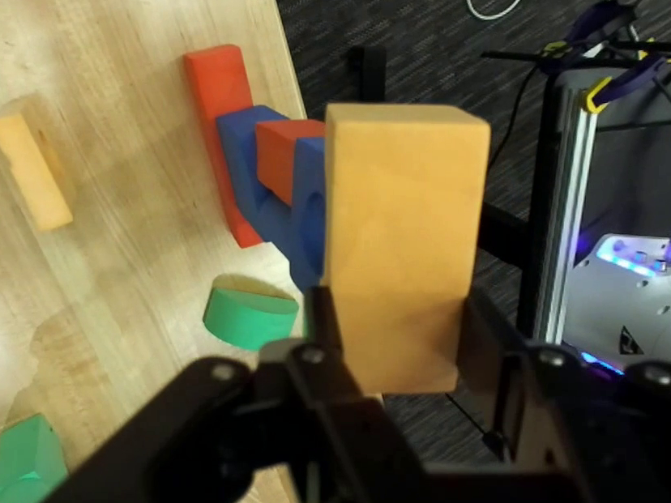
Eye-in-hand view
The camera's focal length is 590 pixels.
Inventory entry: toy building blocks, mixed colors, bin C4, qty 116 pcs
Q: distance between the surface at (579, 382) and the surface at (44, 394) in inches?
The distance is about 19.2 inches.
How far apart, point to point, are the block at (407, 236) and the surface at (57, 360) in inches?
That's roughly 16.7 inches.
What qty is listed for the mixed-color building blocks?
The listed quantity is 116 pcs.
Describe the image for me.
A black gripper holds a yellow-orange rectangular block close to the camera, with red, blue, green and orange blocks on a light wood tabletop and a dark carpeted floor beyond it.
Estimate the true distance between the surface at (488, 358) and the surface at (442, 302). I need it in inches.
It's about 1.1 inches.
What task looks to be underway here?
The gripper seems to be picking and placing or stacking colored blocks.
